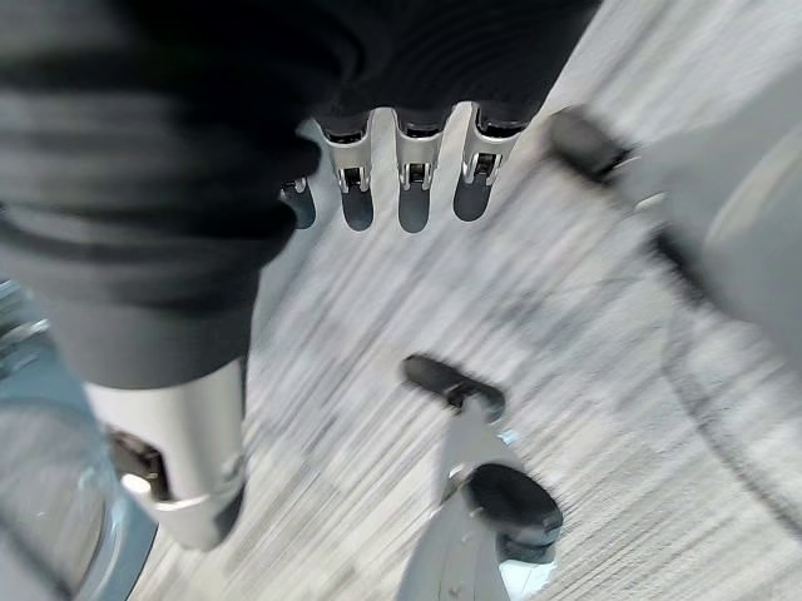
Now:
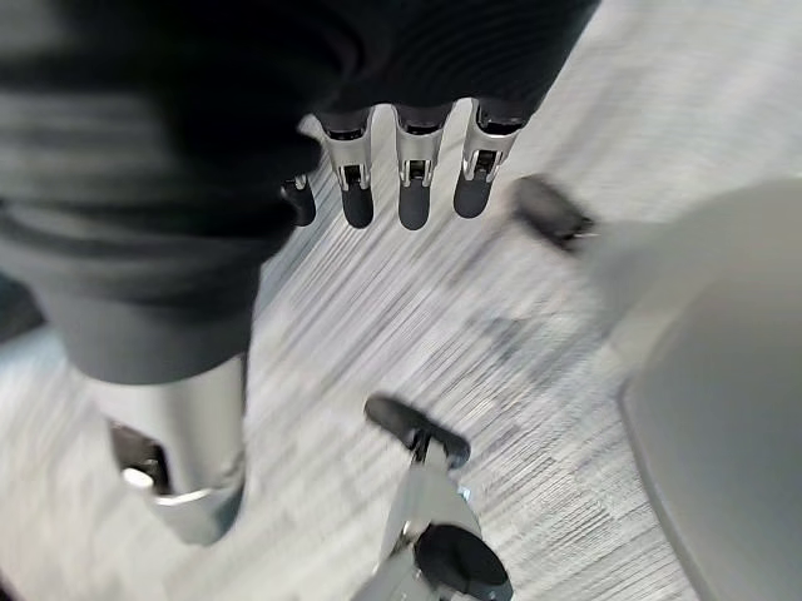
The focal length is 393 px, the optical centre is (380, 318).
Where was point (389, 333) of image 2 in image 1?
[418, 291]
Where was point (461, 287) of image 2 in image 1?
[494, 234]
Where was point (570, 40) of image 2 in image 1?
on the gripper
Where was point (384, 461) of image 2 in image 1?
[423, 421]
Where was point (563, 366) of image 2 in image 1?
[599, 306]
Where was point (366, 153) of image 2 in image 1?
on the gripper
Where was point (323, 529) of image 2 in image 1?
[368, 489]
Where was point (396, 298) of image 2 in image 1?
[423, 255]
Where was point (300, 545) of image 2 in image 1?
[346, 507]
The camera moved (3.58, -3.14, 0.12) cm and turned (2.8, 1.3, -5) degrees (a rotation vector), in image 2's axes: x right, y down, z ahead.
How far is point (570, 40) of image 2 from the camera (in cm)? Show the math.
In image 1: it moves with the camera, so can't triangulate
Depth by eye ≈ 7.7 cm
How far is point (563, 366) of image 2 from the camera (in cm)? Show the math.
In image 1: (599, 306)
Lens distortion: small
With the camera's turn undone = (599, 306) rotated by (-2.8, -1.3, 5) degrees = (587, 344)
Parallax in x = 587 − 563 = 24 px
Pixels from centre = 587 − 380 = 207 px
Depth = (focal length × move right − pixels from centre × move ahead) / parallax = (393 × 3.58 − 207 × 0.12) / 24 = (1406.94 − 24.84) / 24 = 1382.1 / 24 = 57.6 cm
